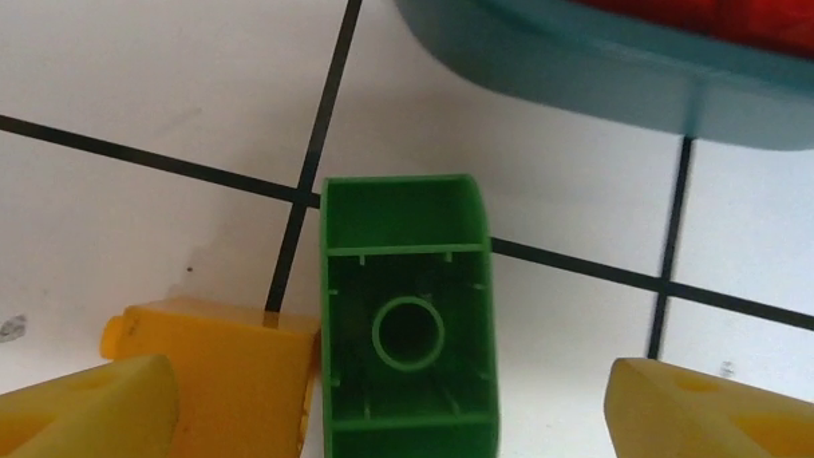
### Is a leftward sweep from the image centre the one that risks meeting the yellow-orange lego @ (232,395)?
yes

### Suppose the robot is aiming for the yellow-orange lego @ (232,395) but is positioned above the green lego @ (411,328) by mistake. To fix this, should it move right or left?
left

